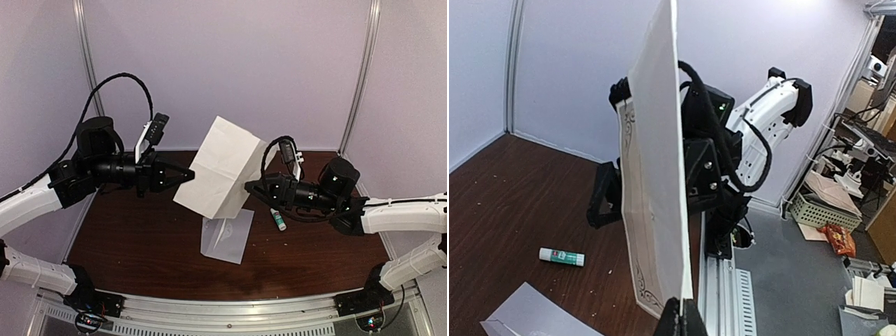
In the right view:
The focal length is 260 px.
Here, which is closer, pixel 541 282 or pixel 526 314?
pixel 526 314

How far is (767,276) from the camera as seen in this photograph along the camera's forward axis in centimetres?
57.0

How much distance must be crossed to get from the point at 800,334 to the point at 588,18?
962mm

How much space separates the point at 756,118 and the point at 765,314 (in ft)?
1.321

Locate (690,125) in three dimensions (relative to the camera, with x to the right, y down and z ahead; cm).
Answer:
(2.2, -5.3, 32.0)

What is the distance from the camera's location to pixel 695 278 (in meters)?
0.526

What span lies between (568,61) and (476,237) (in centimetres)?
54.6

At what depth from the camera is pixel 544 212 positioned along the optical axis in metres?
0.556

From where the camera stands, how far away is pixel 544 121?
80.4 cm

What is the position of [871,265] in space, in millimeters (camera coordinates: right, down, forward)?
(673, 327, 666)

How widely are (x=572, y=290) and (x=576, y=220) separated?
0.183 meters

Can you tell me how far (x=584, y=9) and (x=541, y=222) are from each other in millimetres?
583

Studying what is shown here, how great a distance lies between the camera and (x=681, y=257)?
93mm

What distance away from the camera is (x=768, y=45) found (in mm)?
618

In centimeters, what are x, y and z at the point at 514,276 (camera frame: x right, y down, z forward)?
(-29.6, 19.9, 39.7)

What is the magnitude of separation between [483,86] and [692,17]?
25.21 inches

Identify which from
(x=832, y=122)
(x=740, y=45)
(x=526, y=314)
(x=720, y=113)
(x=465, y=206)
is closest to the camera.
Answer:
(x=720, y=113)

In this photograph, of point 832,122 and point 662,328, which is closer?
point 662,328

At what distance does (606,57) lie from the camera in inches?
27.04

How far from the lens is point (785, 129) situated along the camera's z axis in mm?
515

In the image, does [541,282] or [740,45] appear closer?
[541,282]

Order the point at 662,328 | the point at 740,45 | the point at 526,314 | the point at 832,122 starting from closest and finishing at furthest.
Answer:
the point at 662,328
the point at 526,314
the point at 740,45
the point at 832,122

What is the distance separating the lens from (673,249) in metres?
0.101
